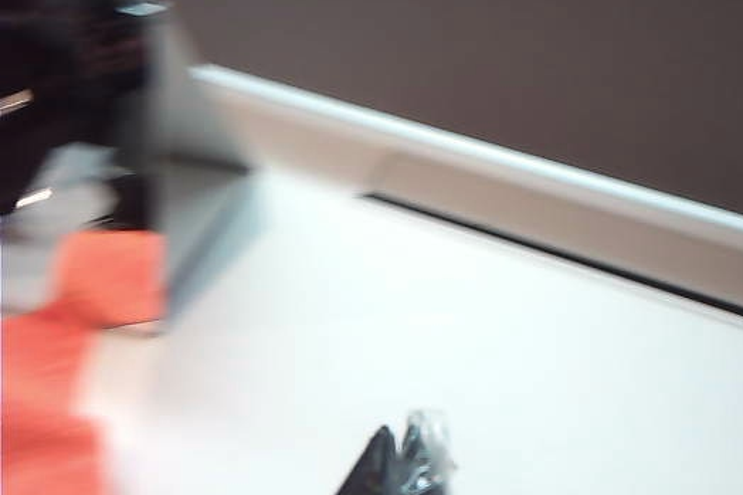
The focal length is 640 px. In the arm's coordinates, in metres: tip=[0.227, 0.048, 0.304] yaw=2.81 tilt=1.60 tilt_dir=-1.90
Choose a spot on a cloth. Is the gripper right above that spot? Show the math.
Cloth: pixel (57, 416)
Spot straight below the gripper: below the picture
Error right in the picture ≈ -0.181 m
Error up in the picture ≈ 0.173 m
Picture right, in the arm's axes = (cos(yaw), sin(yaw)) = (cos(2.81), sin(2.81)) = (-0.946, 0.326)
Picture up, in the arm's axes = (-sin(yaw), cos(yaw)) = (-0.326, -0.946)
Move = error right * picture right + error up * picture up = -0.181 * (-0.946, 0.326) + 0.173 * (-0.326, -0.946) = (0.115, -0.223) m
Goal = tip + move = (0.227, 0.048) + (0.115, -0.223) = (0.342, -0.175) m
Length of the move = sqrt(0.115^2 + (-0.223)^2) = 0.251 m
Lined up (within 0.02 m)? 0.251 >= 0.02, so no
